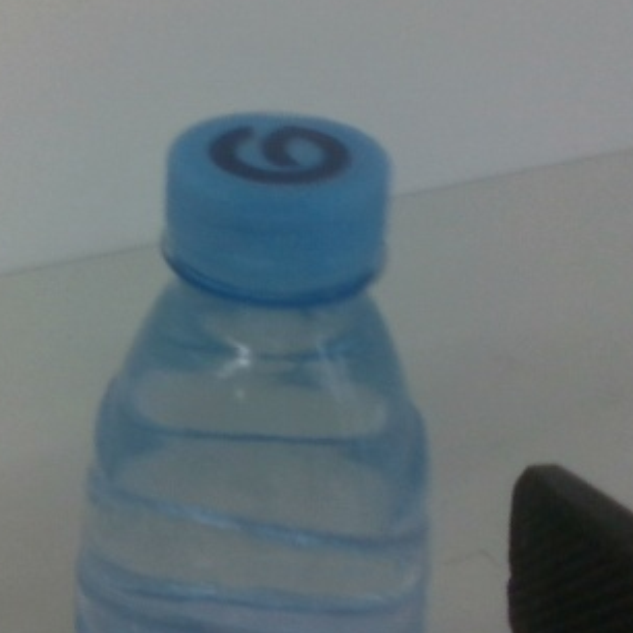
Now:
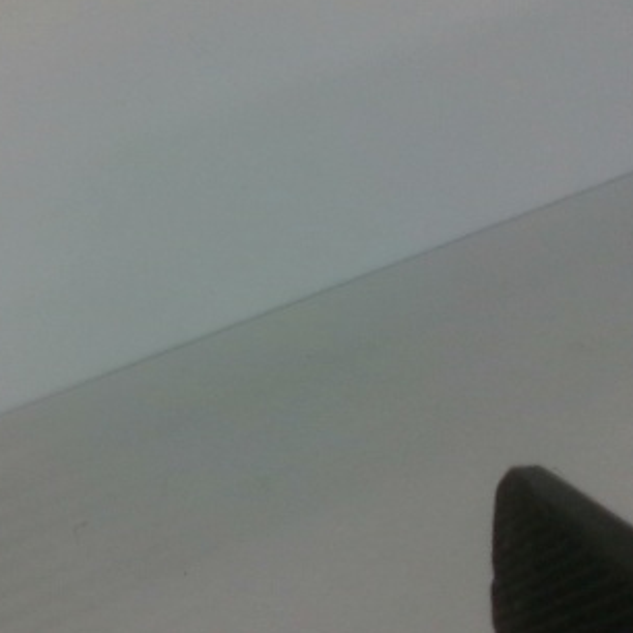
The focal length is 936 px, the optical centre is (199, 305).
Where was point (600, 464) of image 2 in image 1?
hidden
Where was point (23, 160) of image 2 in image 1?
out of view
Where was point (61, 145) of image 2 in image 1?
out of view
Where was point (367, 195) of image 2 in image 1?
[177, 103]
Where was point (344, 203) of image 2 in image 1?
[140, 107]
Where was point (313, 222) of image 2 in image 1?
[87, 126]
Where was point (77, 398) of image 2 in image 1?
out of view
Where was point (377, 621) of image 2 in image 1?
out of view
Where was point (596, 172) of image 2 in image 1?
[493, 160]
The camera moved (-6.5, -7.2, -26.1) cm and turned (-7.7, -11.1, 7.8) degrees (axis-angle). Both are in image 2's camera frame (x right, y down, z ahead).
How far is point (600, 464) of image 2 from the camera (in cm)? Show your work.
Same point in image 1: hidden, so can't triangulate
Depth by eye ≈ 54.9 cm
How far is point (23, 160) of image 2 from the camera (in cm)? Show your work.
Same point in image 1: out of view, so can't triangulate
Depth by eye ≈ 56.9 cm
